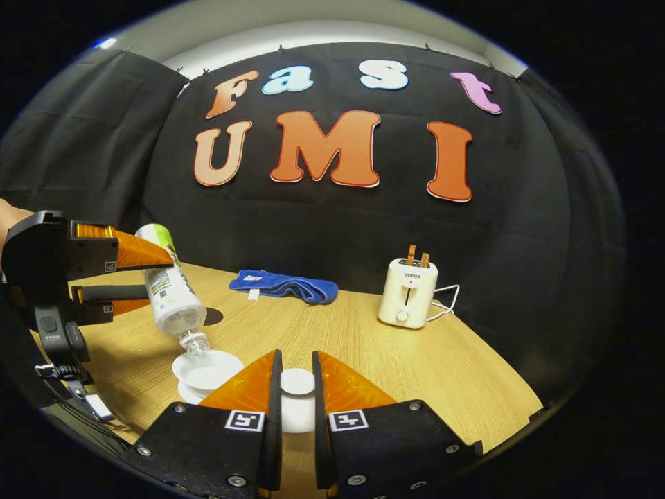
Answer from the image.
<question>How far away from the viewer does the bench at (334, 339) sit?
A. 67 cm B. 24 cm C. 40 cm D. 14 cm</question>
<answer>C. 40 cm</answer>
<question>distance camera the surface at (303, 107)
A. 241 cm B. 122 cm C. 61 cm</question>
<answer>C. 61 cm</answer>
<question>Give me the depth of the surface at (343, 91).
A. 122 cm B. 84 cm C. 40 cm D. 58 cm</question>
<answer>D. 58 cm</answer>
